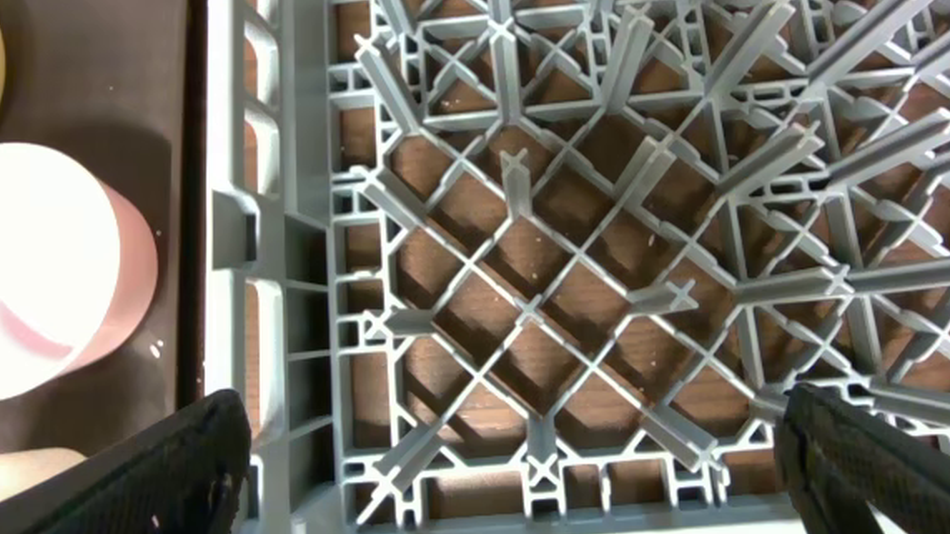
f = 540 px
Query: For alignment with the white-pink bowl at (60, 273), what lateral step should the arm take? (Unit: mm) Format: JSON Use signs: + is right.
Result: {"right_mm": -241}
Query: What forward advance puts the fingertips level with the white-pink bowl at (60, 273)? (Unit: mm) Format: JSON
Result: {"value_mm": 181}
